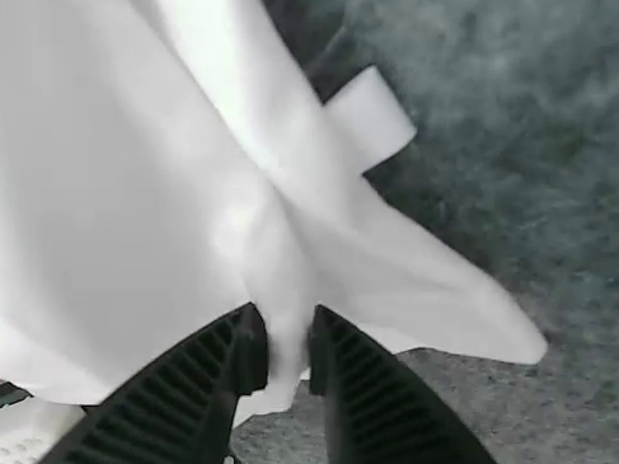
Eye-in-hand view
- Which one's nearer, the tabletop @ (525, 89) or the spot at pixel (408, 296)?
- It's the tabletop @ (525, 89).
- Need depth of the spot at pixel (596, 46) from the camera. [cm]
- About 8.1 cm from the camera.
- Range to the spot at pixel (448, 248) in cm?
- Approximately 10.5 cm.
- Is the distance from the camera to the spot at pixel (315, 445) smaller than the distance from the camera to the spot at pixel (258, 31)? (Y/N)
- N
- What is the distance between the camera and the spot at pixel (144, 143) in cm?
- Estimated at 10.1 cm.
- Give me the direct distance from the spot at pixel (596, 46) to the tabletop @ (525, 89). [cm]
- Best guess: 1.1 cm.
